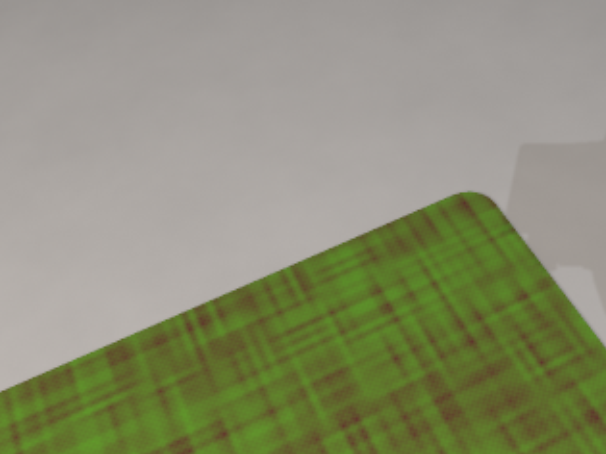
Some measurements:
farther from lens, the spot at (x=191, y=287) or the spot at (x=605, y=441) - the spot at (x=191, y=287)
dist the spot at (x=447, y=122) to the spot at (x=605, y=441) - 18.6 centimeters
the spot at (x=191, y=287) to the spot at (x=516, y=299) dist - 14.4 centimeters
camera-to-spot at (x=122, y=135) distance - 42.3 centimeters
the spot at (x=447, y=122) to the spot at (x=337, y=287) depth separation - 5.4 centimeters
the spot at (x=516, y=299) depth - 31.0 centimeters
